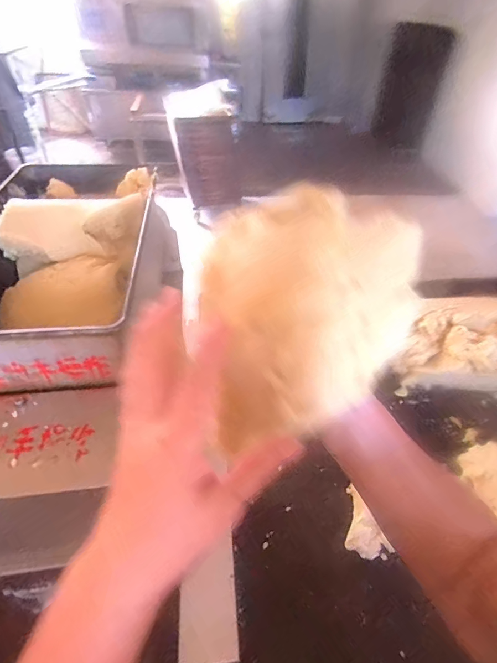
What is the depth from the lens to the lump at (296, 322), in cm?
29.7
